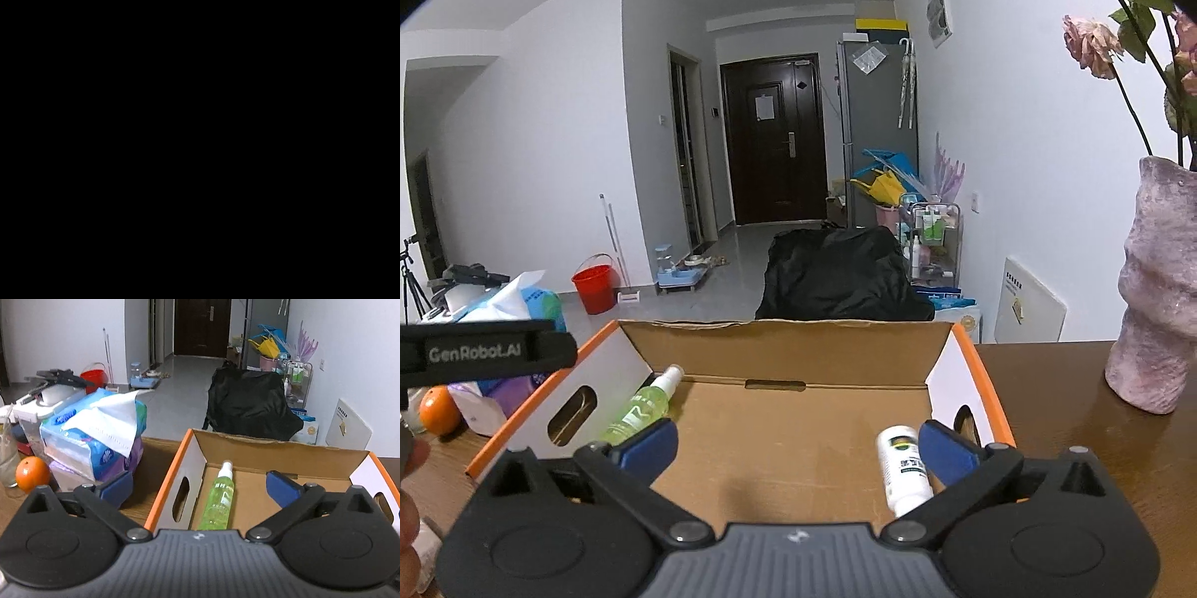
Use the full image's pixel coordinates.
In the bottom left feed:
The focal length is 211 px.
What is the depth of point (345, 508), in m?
0.07
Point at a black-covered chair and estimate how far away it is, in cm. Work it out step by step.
Position in the image: (248, 405)
Edges: (207, 394), (290, 407)
Size in pixels = √((290 - 207)² + (407 - 394)²) = 84 px
Actual size ≈ 51.7 cm
Distance = focal length · actual size / size in pixels = 211 · 51.7 / 84 = 129.9 cm
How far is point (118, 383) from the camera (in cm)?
255.7
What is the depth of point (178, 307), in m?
3.96
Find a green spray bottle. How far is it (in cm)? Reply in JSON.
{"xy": [219, 497], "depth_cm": 25.6}
